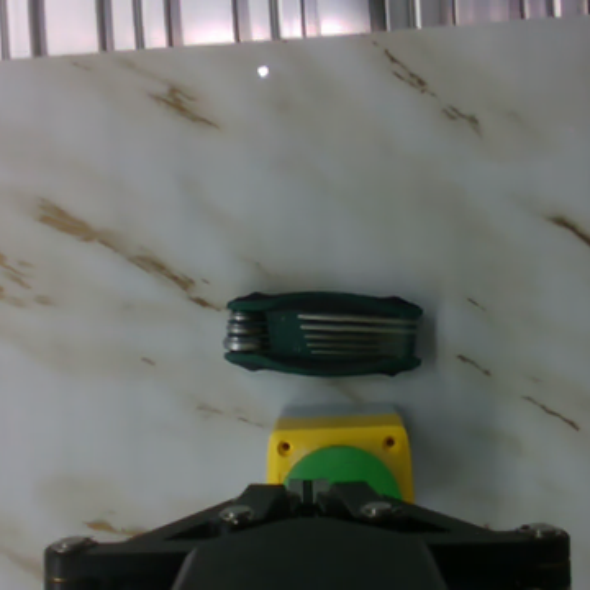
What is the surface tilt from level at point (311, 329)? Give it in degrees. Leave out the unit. 8
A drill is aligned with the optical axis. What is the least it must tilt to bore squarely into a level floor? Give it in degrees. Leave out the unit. 3
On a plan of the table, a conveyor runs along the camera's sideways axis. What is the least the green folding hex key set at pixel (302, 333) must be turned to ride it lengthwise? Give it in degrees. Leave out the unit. 0
